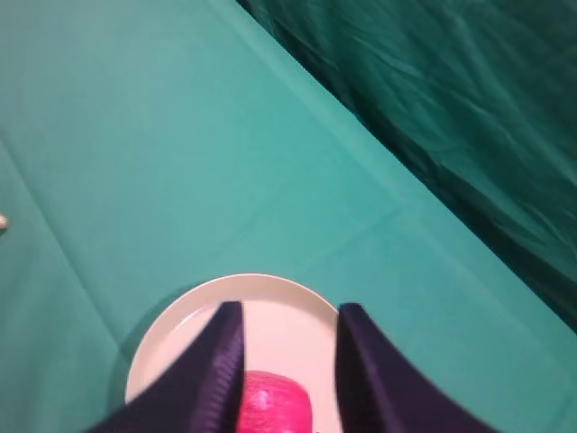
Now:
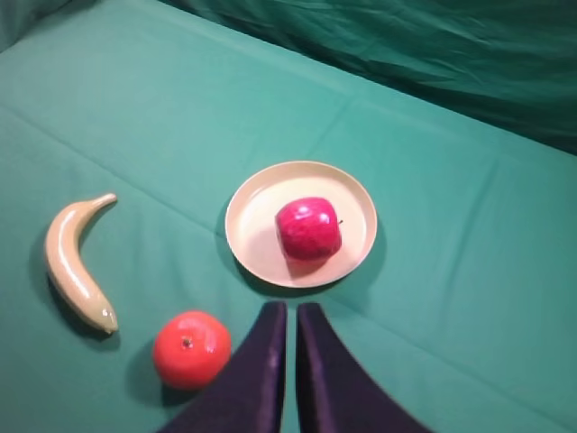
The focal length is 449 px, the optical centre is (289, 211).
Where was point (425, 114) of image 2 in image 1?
[491, 274]
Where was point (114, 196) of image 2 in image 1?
[4, 221]
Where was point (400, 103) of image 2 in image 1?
[463, 243]
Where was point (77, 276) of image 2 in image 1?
out of view
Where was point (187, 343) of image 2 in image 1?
out of view
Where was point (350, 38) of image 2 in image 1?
[428, 127]
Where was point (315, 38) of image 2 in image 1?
[383, 106]
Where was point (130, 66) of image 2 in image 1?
[132, 38]
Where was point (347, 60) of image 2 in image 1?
[411, 151]
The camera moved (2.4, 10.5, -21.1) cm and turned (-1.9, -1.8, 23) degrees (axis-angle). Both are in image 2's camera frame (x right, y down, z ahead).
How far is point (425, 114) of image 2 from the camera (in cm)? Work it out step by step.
Same point in image 1: (491, 274)
Lens distortion: small
Without the rotation = (491, 274) rotated by (1.9, 1.8, -23) degrees = (513, 172)
Disparity in x = 513 - 425 = 88 px
Pixels from centre = 513 - 289 = 224 px
Depth = (focal length * move right - pixels from centre * move ahead) / disparity = (449 * 2.4 - 224 * (-21.1)) / 88 = (1077.6 - (-4726.4)) / 88 = 5804 / 88 = 66.0 cm
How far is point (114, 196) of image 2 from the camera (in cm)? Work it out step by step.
Same point in image 1: (4, 221)
Lens distortion: small
Without the rotation = (4, 221) rotated by (1.9, 1.8, -23) degrees = (47, 312)
Disparity in y = 312 - 196 = 116 px
Pixels from centre = 312 - 211 = 101 px
Depth = (focal length * move down - pixels from centre * move ahead) / disparity = (449 * 10.5 - 101 * (-21.1)) / 116 = (4714.5 - (-2131.1)) / 116 = 6845.6 / 116 = 59.0 cm
